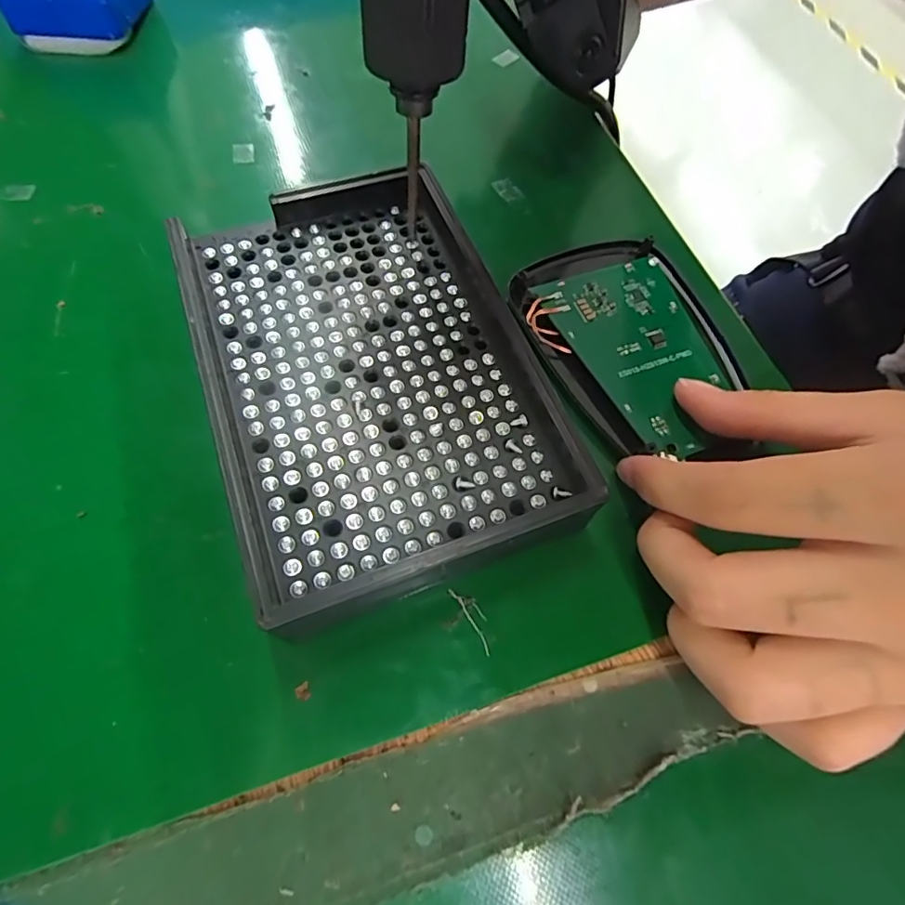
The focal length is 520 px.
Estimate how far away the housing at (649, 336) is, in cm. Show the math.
Endpoints: (566, 251), (706, 460)
Physical size ≈ 8.8 cm
Size in pixels = √((706 − 566)² + (460 − 251)²) = 252 px
Distance = focal length × physical size ÷ size in pixels = 520 × 8.8 ÷ 252 = 18.2 cm
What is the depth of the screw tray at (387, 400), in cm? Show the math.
Endpoints: (342, 179), (438, 583)
Physical size ≈ 12.8 cm
Size in pixels = √((438 − 342)² + (583 − 179)²) = 415 px
Distance = focal length × physical size ÷ size in pixels = 520 × 12.8 ÷ 415 = 16.0 cm
